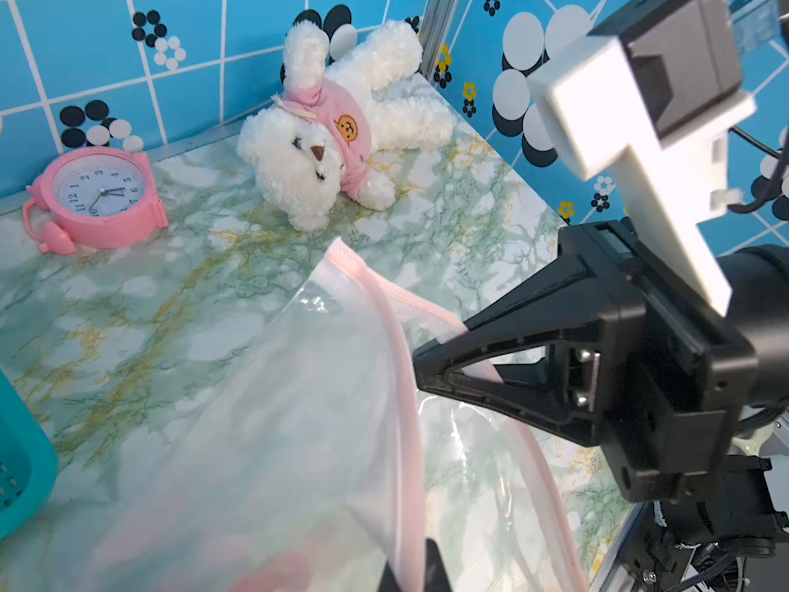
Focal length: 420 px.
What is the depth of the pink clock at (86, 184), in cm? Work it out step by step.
Physical span ≈ 10.8 cm
Edges: (77, 149), (102, 248)
Apparent span = √((102 − 77)² + (248 − 149)²) = 102 px
Depth = focal length × physical span ÷ apparent span = 420 × 10.8 ÷ 102 = 44.5 cm
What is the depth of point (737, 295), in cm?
14.9
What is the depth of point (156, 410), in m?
0.41
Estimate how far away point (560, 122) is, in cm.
11.9
